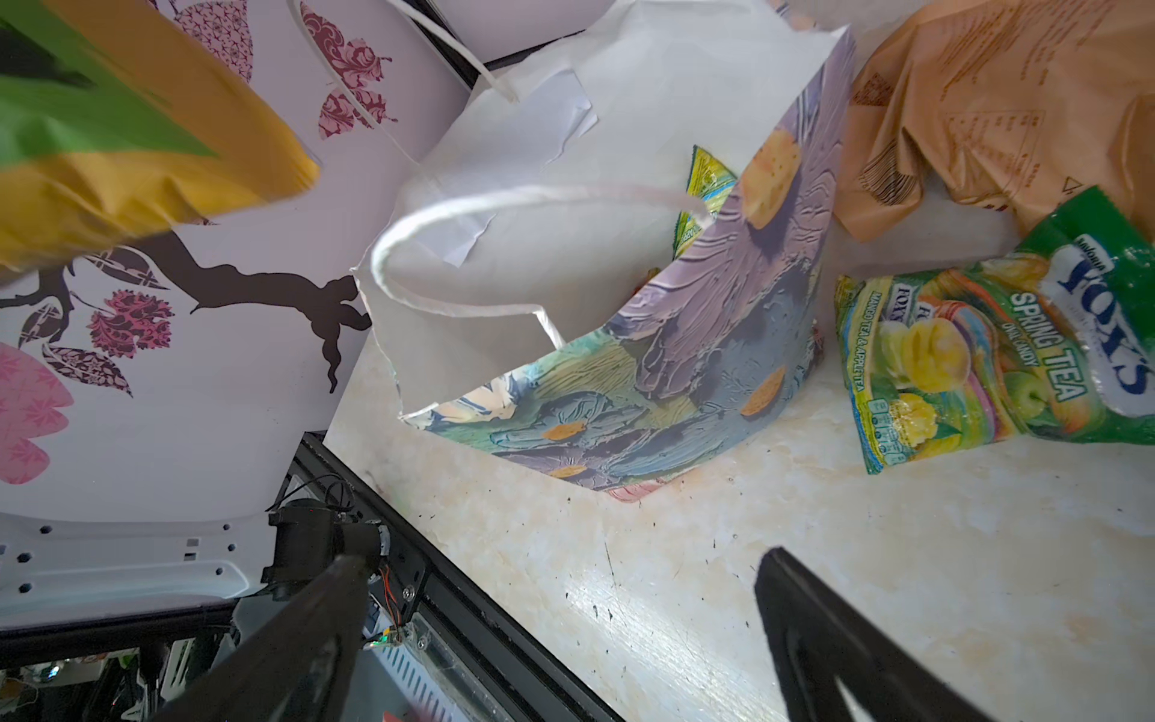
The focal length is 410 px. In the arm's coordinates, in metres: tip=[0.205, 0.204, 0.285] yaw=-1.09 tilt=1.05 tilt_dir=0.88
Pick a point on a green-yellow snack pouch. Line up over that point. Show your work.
Green-yellow snack pouch: pixel (1004, 347)
Where the gripper would land: (761, 561)
Gap right in the picture ≈ 0.159 m
Gap up in the picture ≈ 0.103 m
Picture right, in the arm's axes = (cos(yaw), sin(yaw)) = (cos(-1.09), sin(-1.09)) = (0.462, -0.887)
Picture up, in the arm's axes = (-sin(yaw), cos(yaw)) = (0.887, 0.462)
Move = gap right · picture right + gap up · picture up = 0.159 · (0.462, -0.887) + 0.103 · (0.887, 0.462) = (0.165, -0.093) m
Target = tip + move = (0.205, 0.204) + (0.165, -0.093) = (0.370, 0.111) m
Length of the move = √(0.165² + (-0.093)²) = 0.189 m
Lined up to begin with (within 0.02 m)? 0.189 ≥ 0.02, so no
